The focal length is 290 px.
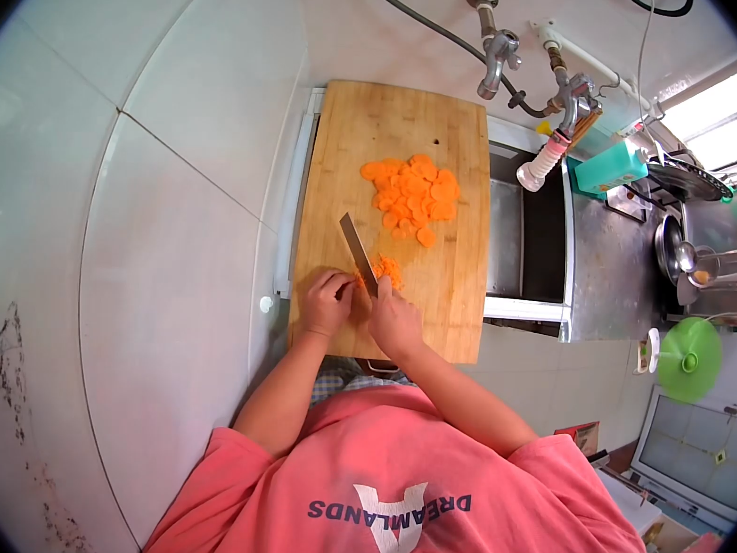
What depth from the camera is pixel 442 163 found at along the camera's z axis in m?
0.533

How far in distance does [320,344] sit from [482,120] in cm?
58.0

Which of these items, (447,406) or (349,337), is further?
(349,337)

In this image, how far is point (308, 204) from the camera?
0.511 metres

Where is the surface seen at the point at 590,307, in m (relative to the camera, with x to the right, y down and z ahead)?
(0.566, 0.078, 0.574)

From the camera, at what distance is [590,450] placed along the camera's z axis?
1.327m

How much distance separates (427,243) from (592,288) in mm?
476

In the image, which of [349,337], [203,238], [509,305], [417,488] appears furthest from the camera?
[509,305]

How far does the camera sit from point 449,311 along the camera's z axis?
52.3 centimetres

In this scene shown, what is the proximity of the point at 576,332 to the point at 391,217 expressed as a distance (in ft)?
1.756

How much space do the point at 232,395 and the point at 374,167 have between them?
1.457ft

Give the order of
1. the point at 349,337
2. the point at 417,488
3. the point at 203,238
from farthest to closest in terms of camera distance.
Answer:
1. the point at 349,337
2. the point at 203,238
3. the point at 417,488

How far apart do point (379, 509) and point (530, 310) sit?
1.715 ft

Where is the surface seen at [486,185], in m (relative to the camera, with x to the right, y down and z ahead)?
(0.240, -0.185, 0.537)

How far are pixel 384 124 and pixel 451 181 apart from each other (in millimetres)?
179

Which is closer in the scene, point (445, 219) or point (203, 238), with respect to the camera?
point (203, 238)

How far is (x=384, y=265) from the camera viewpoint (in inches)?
20.13

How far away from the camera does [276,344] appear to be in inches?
21.79

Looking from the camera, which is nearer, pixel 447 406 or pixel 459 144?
pixel 447 406

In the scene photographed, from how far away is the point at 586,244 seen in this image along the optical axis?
0.577m

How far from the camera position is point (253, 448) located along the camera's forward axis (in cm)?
25.9

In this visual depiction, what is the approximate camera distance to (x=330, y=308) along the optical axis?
1.443ft

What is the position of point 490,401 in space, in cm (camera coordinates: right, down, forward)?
(15.8, 16.0, 32.5)
